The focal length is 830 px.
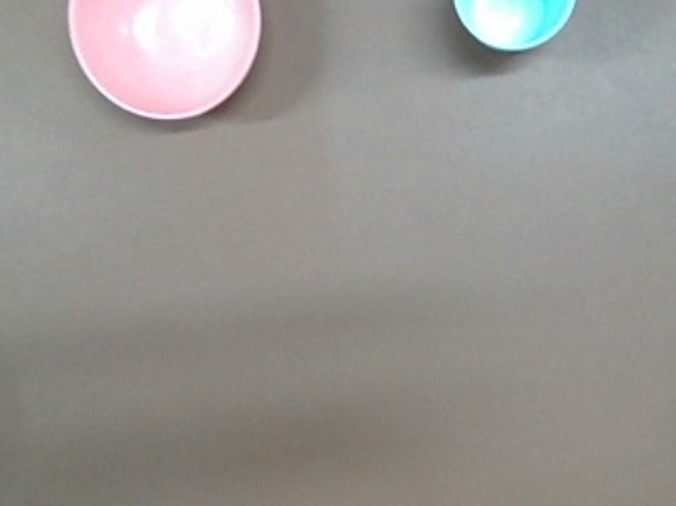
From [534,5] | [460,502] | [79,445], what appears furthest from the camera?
[79,445]

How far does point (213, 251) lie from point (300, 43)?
17.1 cm

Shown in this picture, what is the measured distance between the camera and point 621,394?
2.019 feet

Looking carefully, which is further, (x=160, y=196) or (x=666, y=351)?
(x=160, y=196)

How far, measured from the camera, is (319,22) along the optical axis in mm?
620

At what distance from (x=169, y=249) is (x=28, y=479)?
0.770 ft

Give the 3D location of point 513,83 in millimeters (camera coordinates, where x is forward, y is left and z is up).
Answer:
(604, -129, 123)

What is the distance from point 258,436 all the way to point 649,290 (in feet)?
1.072

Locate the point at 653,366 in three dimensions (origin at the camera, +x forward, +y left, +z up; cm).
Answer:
(61.0, -24.1, -8.7)

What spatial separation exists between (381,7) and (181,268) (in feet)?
0.821

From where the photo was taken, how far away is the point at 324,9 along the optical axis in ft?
2.030

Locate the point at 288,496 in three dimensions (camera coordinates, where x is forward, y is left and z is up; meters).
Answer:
(0.663, 0.040, -0.199)

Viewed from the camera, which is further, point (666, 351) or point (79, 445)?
point (79, 445)

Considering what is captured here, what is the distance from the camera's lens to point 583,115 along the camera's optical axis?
0.599 metres

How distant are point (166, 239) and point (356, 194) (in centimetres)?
15.3

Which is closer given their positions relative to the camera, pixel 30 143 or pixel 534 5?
pixel 534 5

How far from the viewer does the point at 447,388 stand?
634mm

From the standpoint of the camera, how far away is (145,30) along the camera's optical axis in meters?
0.630

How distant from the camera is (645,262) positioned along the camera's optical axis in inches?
23.72

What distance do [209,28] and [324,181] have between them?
0.140 meters

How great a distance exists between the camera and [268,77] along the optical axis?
630mm

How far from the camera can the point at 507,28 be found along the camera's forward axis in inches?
23.37

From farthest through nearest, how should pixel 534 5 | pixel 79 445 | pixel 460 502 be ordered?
pixel 79 445 > pixel 460 502 > pixel 534 5
